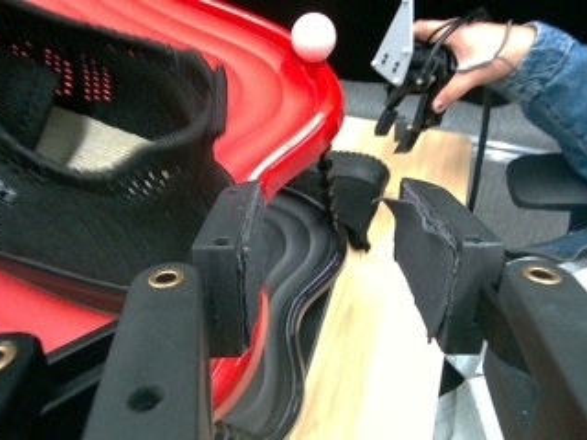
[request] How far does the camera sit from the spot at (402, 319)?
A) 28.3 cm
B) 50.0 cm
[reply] B)
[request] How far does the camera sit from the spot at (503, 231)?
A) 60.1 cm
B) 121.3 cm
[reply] B)
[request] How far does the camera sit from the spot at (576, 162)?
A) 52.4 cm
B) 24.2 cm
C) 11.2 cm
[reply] A)
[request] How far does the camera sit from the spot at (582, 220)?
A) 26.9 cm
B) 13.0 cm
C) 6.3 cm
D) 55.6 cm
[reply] D)
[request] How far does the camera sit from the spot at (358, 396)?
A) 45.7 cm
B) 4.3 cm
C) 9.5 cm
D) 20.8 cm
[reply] A)
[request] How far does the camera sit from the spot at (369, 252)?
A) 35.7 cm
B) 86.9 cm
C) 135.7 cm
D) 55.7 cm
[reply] D)
